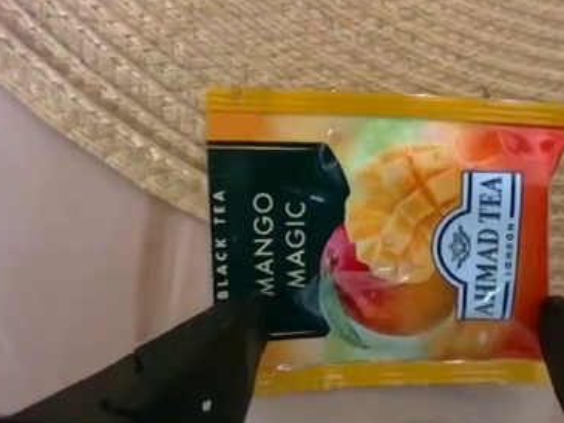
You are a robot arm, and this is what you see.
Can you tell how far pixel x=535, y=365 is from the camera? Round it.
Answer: About 10cm from the camera.
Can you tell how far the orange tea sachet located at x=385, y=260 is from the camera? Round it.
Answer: About 10cm from the camera.
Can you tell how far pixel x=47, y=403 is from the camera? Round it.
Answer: About 7cm from the camera.
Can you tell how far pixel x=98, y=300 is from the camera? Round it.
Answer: About 13cm from the camera.
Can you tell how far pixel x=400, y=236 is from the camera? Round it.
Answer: About 10cm from the camera.
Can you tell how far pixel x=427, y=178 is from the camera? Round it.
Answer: About 10cm from the camera.
